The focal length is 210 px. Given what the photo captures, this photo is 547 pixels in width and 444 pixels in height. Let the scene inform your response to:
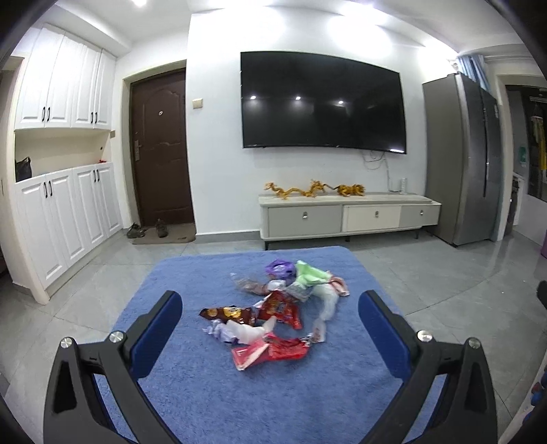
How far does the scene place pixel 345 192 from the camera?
168.0cm

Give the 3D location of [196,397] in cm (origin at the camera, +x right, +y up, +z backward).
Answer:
(-10.0, -22.8, -20.5)

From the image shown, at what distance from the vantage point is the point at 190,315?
14.61 inches

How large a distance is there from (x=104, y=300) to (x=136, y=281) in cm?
30.1

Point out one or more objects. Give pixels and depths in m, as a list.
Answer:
- black wall-mounted television screen (323, 104): 1.489 m

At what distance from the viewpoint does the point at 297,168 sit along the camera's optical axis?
67.76 inches

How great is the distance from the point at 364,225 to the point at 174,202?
2.059 meters

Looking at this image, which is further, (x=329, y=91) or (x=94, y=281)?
(x=329, y=91)

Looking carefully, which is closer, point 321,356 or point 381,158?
point 321,356

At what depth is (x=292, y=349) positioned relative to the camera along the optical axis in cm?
27.1

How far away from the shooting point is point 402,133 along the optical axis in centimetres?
159.2

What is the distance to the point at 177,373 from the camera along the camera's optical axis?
0.241m

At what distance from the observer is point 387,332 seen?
0.246 feet

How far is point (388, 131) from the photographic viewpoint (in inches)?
62.50

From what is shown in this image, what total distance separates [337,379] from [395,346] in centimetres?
23.4

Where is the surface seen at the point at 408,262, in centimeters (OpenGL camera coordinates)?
(108.3, -25.6, -137.0)

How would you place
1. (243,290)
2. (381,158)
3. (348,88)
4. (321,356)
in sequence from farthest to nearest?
(381,158) → (348,88) → (243,290) → (321,356)

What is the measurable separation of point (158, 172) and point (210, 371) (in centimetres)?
244.3
